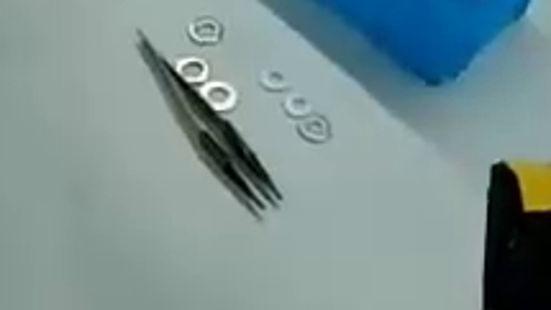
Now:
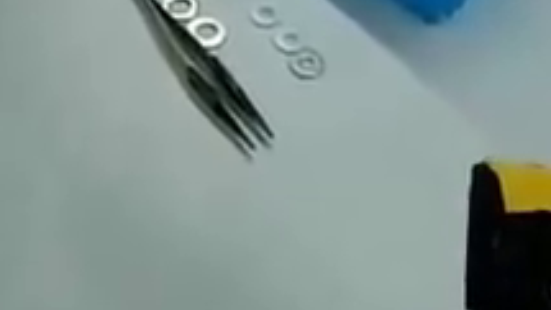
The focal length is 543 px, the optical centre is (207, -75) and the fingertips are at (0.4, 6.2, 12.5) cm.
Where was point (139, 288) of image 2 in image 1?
out of view
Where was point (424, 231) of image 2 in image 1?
[427, 288]
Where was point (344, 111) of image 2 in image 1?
[352, 174]
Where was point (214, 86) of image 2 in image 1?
[226, 149]
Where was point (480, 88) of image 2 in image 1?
[484, 149]
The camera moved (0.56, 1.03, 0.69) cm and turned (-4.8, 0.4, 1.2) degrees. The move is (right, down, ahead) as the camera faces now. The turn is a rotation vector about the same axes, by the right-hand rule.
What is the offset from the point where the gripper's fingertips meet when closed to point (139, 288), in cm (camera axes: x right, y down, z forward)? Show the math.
Same point in image 1: out of view, so can't triangulate
Estimated depth: about 16.0 cm
Right of the camera: about -2.4 cm
Down from the camera: about 12.8 cm
From the fingertips = (right, down, depth) - fingertips = (-2.4, 12.8, 16.0) - (0.4, 6.2, 12.5) = (-2.8, 6.6, 3.5) cm
Between the fingers? no
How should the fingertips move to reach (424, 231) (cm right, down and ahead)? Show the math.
Same point in image 1: (427, 288)
Lens distortion: too large to triangulate
Estimated depth: about 17.3 cm
Right of the camera: about 8.4 cm
Down from the camera: about 11.8 cm
From the fingertips = (right, down, depth) - fingertips = (8.4, 11.8, 17.3) - (0.4, 6.2, 12.5) = (8.0, 5.6, 4.8) cm
Between the fingers? no
